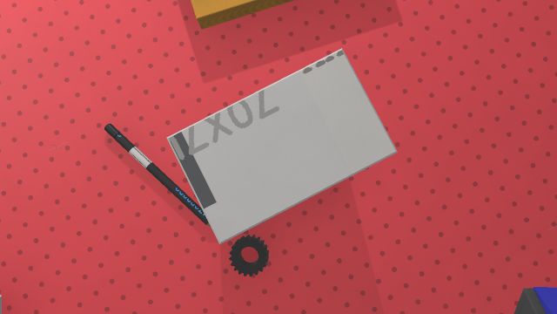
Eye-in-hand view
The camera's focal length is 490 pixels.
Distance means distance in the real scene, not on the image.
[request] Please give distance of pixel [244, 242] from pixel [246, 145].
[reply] 6.5 inches.
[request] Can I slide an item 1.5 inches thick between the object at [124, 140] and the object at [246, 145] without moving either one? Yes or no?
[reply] No.
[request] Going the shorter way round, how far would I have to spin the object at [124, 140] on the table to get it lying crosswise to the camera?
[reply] 42°.
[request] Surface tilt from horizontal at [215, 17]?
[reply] 89°.
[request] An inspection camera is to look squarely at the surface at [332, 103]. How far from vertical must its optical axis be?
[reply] 0°.
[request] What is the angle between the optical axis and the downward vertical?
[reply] 4°.
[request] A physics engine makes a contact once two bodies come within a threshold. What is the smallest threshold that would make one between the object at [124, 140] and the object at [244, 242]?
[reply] 0.6 inches.
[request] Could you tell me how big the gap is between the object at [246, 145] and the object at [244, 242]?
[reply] 0.4 inches.
